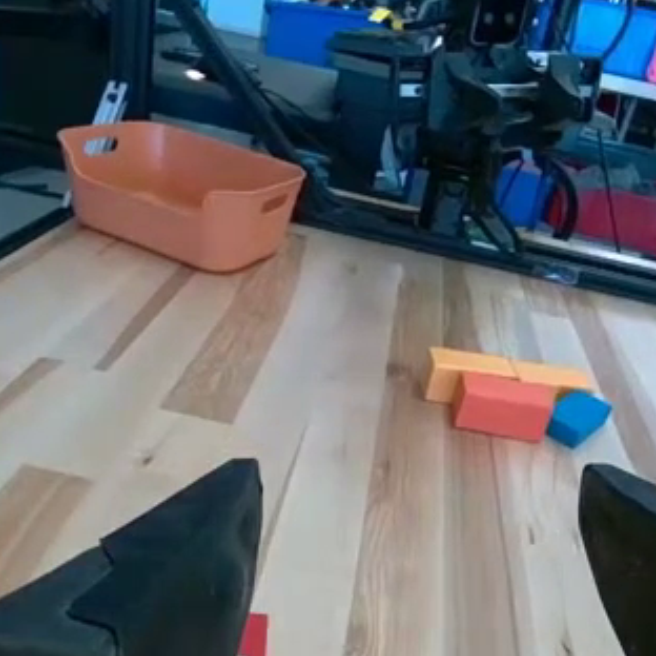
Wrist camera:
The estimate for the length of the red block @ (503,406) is 6.5 cm.
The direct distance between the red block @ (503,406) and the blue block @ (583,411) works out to 7.1 cm.
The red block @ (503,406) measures 3.7 cm across.
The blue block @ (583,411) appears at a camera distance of 48.4 cm.
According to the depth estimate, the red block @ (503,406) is 45.2 cm from the camera.
